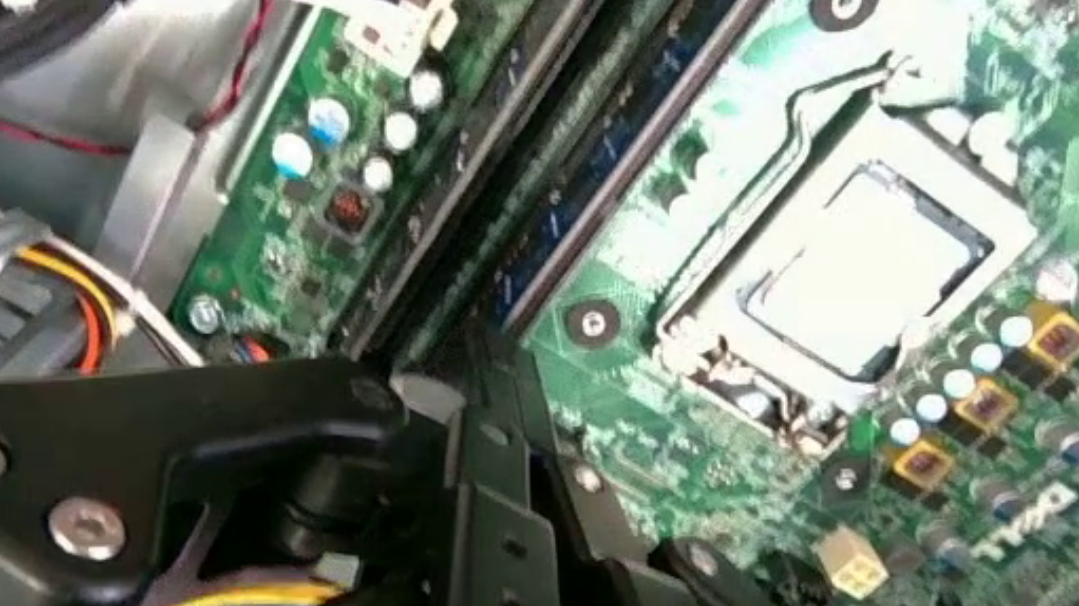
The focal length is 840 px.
Question: Tell me if the processor socket at <887, 233> would slide into a 130 mm opening without touching the sides. Reply YES or NO.
Answer: YES

